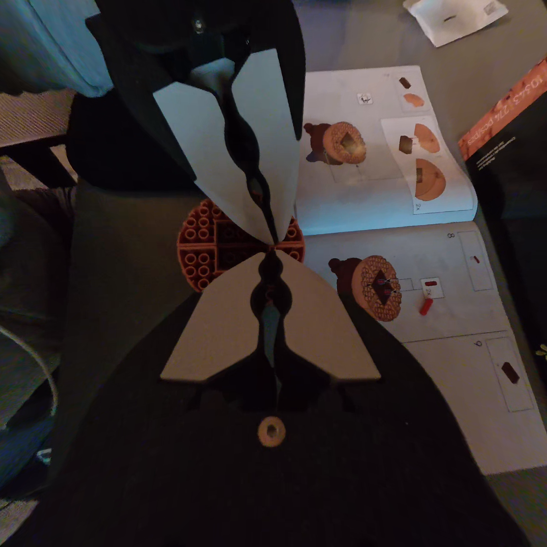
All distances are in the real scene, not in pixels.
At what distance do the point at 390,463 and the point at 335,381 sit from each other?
0.021 meters

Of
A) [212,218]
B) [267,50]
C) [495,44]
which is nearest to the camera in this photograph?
[267,50]

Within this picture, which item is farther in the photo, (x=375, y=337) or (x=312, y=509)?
(x=375, y=337)

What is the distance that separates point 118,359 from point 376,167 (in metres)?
0.280

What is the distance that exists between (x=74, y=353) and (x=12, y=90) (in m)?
0.241

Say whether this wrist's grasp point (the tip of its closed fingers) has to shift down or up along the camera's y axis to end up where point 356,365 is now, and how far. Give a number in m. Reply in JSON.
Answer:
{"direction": "down", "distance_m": 0.037}

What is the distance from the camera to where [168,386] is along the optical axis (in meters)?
0.062

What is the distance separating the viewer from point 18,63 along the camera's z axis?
17.9cm

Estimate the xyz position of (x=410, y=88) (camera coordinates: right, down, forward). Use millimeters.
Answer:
(153, -206, 256)

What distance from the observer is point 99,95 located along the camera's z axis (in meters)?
0.211

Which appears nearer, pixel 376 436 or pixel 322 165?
pixel 376 436

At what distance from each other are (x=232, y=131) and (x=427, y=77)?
0.826 ft

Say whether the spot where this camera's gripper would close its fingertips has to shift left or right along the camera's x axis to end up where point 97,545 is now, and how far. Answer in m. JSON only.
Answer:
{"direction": "left", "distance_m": 0.027}

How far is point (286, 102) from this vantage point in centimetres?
11.6

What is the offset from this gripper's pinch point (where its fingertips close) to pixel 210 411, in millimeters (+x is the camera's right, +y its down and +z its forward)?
(-14, 44, -87)

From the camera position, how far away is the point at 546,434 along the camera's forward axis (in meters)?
0.175

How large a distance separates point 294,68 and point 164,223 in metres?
0.154

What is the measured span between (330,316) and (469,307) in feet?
0.613

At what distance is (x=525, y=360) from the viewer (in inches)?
7.38

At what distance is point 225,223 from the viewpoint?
0.482 feet

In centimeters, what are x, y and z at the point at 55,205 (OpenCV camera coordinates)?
(-29.7, -9.3, 31.3)

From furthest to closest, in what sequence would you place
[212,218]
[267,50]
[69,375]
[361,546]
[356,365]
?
1. [69,375]
2. [212,218]
3. [267,50]
4. [356,365]
5. [361,546]

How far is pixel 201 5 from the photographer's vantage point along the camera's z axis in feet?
0.322

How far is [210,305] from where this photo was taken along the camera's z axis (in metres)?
0.088

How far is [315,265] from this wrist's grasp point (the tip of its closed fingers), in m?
0.070

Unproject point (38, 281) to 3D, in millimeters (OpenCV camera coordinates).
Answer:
(-194, 6, 190)

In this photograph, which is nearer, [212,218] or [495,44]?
[212,218]
